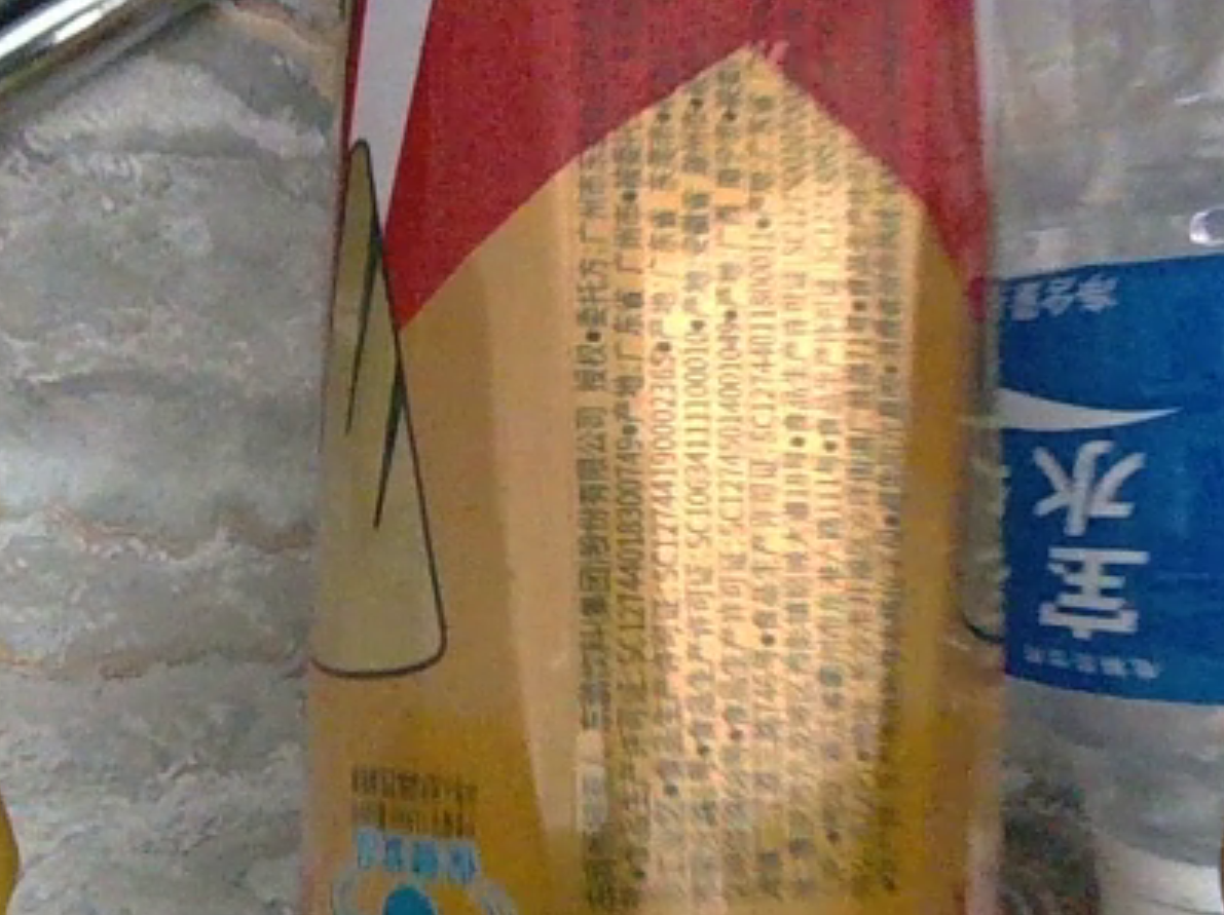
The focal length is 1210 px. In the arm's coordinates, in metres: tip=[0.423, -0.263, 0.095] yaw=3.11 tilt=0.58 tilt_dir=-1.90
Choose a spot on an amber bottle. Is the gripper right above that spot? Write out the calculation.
Amber bottle: at (642, 565)
Where the gripper would land: (611, 835)
Error right in the image ≈ 0.002 m
Error up in the image ≈ 0.020 m
Image right, in the arm's axes = (cos(yaw), sin(yaw)) = (cos(3.11), sin(3.11)) = (-1.000, 0.032)
Image up, in the arm's axes = (-sin(yaw), cos(yaw)) = (-0.032, -1.000)
Move = error right × image right + error up × image up = 0.002 × (-1.000, 0.032) + 0.020 × (-0.032, -1.000) = (-0.003, -0.020) m
Target = tip + move = (0.423, -0.263) + (-0.003, -0.020) = (0.420, -0.283) m
Length of the move = √((-0.003)² + (-0.020)²) = 0.02022 m
Lined up (within 0.02 m)? 0.02022 ≥ 0.02, so no
